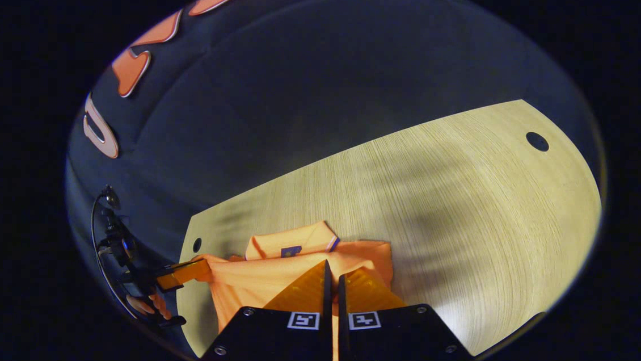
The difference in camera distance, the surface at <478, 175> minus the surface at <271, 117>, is -8.5 centimeters.
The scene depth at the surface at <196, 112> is 22.6 centimeters.
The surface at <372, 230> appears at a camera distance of 21.7 centimeters.
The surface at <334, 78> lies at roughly 21.1 centimeters from the camera.
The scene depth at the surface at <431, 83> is 20.6 centimeters.
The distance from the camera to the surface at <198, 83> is 18.3 centimeters.
